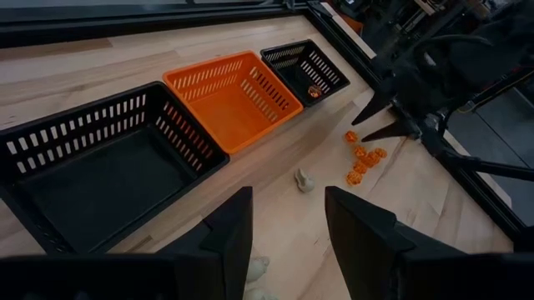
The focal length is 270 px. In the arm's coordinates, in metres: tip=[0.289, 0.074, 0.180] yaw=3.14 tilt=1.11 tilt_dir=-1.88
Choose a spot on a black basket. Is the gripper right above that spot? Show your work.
Black basket: at (104, 161)
Spot straight below the gripper: (171, 288)
Error right in the image ≈ -0.090 m
Error up in the image ≈ 0.104 m
Image right, in the arm's axes = (cos(yaw), sin(yaw)) = (cos(3.14), sin(3.14)) = (-1.000, 0.002)
Image up, in the arm's axes = (-sin(yaw), cos(yaw)) = (-0.002, -1.000)
Move = error right × image right + error up × image up = -0.090 × (-1.000, 0.002) + 0.104 × (-0.002, -1.000) = (0.090, -0.104) m
New position = tip + move = (0.289, 0.074) + (0.090, -0.104) = (0.379, -0.030) m
Length of the move = √(0.090² + (-0.104)²) = 0.138 m
Lined up (within 0.02 m)? 0.138 ≥ 0.02, so no
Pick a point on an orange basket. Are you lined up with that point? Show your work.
Orange basket: at (236, 97)
Spot straight below the gripper: (171, 288)
Error right in the image ≈ 0.033 m
Error up in the image ≈ 0.260 m
Image right, in the arm's axes = (cos(yaw), sin(yaw)) = (cos(3.14), sin(3.14)) = (-1.000, 0.002)
Image up, in the arm's axes = (-sin(yaw), cos(yaw)) = (-0.002, -1.000)
Move = error right × image right + error up × image up = 0.033 × (-1.000, 0.002) + 0.260 × (-0.002, -1.000) = (-0.034, -0.260) m
New position = tip + move = (0.289, 0.074) + (-0.034, -0.260) = (0.255, -0.186) m
Length of the move = √((-0.034)² + (-0.260)²) = 0.262 m
Lined up (within 0.02 m)? 0.262 ≥ 0.02, so no
